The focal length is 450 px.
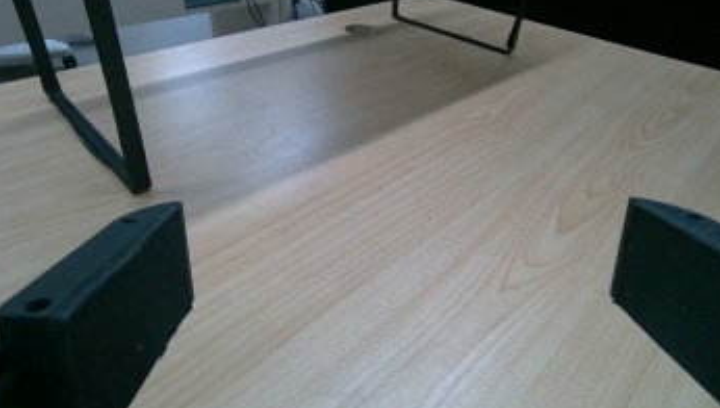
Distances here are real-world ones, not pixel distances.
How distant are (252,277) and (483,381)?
14.7 cm

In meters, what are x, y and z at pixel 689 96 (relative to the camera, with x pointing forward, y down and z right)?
(0.557, -0.133, 0.408)

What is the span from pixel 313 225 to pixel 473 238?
0.378ft

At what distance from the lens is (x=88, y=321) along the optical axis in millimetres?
60

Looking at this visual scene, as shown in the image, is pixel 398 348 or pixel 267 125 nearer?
pixel 398 348

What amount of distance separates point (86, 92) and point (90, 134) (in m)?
0.12

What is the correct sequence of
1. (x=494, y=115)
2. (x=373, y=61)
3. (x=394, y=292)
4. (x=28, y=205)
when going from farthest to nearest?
(x=373, y=61) → (x=494, y=115) → (x=28, y=205) → (x=394, y=292)

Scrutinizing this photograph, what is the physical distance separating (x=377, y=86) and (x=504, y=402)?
0.40 metres

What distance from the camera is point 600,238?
1.088ft

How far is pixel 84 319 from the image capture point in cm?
5.9

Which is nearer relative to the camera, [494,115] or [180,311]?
[180,311]

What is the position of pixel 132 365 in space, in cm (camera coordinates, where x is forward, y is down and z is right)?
(7.1, 2.5, -3.6)

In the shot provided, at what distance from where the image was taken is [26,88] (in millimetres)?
487

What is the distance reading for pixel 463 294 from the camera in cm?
28.3

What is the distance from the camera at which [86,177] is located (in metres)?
0.36

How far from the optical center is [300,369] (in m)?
0.24

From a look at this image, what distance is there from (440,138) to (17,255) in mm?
351

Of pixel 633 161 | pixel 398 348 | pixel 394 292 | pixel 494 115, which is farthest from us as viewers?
pixel 494 115

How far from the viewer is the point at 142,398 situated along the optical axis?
217 millimetres

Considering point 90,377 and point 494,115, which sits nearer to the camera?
point 90,377

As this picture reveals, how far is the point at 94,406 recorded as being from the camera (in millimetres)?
62

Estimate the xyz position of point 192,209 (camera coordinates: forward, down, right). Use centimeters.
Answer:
(33.8, 0.4, -12.6)

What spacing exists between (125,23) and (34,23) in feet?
4.46
